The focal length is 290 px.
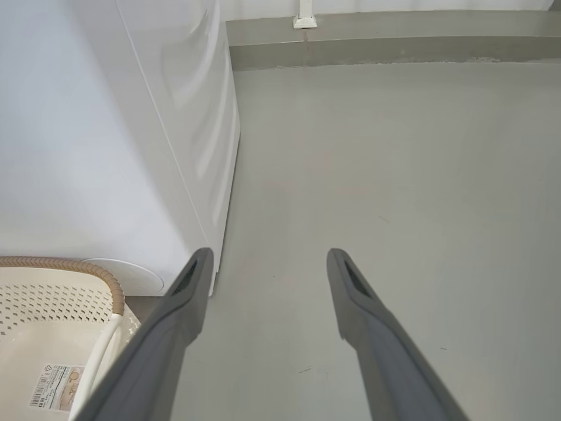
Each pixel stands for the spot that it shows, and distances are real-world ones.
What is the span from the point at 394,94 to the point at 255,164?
18.01 inches

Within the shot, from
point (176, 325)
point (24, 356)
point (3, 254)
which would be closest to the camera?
point (176, 325)

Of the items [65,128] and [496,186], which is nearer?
[65,128]

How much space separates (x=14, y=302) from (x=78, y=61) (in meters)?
0.398

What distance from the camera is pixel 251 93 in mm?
861

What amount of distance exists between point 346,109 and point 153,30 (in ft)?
2.040

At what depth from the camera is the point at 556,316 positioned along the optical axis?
40.4 centimetres

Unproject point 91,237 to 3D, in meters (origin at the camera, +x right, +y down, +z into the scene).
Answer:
(-0.203, 0.028, 0.289)

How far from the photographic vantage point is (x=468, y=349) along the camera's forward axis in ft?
1.237

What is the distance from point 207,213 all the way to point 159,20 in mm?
217

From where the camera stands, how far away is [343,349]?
14.96 inches

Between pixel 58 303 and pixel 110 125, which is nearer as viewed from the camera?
pixel 110 125

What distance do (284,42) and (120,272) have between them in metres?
0.848

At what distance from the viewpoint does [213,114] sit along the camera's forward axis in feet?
1.448

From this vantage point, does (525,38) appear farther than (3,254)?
Yes

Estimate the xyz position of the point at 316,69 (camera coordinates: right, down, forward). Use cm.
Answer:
(10.9, -44.2, 94.5)

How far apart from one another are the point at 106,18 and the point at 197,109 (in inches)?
7.43

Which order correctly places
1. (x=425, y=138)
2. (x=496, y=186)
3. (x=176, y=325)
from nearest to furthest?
1. (x=176, y=325)
2. (x=496, y=186)
3. (x=425, y=138)

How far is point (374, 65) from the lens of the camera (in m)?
0.945

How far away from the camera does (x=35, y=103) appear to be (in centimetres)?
17.8

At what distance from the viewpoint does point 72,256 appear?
317mm

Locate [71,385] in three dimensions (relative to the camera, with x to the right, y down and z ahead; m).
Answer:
(-0.281, 0.234, 0.339)

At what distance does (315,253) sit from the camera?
48.4 centimetres
